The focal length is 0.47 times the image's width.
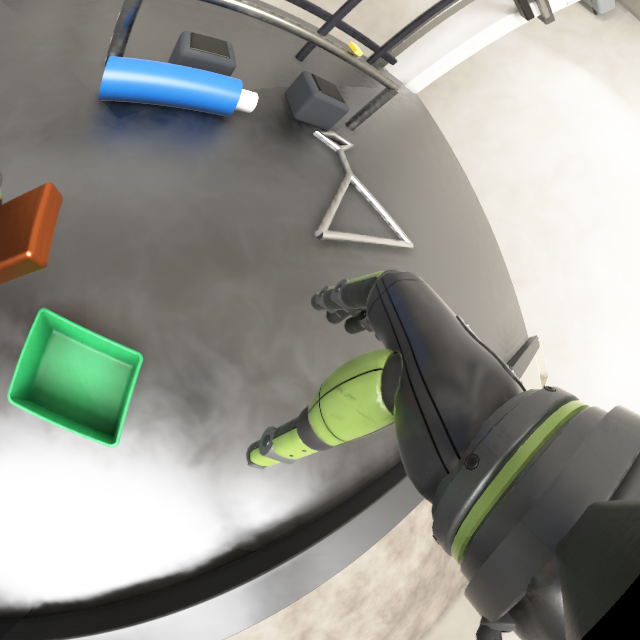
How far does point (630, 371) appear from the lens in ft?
5.545

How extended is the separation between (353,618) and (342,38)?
551.2cm

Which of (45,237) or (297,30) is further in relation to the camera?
(297,30)

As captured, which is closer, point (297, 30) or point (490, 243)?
point (297, 30)

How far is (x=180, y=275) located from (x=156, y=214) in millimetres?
82

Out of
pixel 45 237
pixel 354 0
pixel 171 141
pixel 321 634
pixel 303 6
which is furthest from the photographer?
pixel 321 634

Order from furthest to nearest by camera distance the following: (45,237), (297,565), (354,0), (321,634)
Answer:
1. (321,634)
2. (354,0)
3. (297,565)
4. (45,237)

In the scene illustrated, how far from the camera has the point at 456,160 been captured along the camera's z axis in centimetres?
129.6

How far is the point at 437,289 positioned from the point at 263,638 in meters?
1.692

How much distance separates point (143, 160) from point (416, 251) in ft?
1.840

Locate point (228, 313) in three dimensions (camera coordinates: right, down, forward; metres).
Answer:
(-0.102, -0.007, 0.321)

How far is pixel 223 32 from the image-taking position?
46.8 centimetres

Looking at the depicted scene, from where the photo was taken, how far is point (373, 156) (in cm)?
66.2

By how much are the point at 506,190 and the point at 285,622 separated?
12.747 ft

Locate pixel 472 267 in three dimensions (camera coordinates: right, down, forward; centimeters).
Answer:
(49.3, -17.0, 86.9)

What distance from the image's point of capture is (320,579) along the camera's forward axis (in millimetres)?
238

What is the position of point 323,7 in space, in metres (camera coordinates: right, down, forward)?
(0.040, -3.566, 2.054)

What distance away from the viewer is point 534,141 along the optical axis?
6.956 feet

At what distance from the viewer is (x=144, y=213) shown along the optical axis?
0.283m

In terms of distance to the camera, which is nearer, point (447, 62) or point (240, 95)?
point (240, 95)

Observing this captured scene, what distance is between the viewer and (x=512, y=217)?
2.511 meters

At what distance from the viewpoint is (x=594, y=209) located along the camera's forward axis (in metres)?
1.825

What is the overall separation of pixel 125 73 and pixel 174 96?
0.275 feet
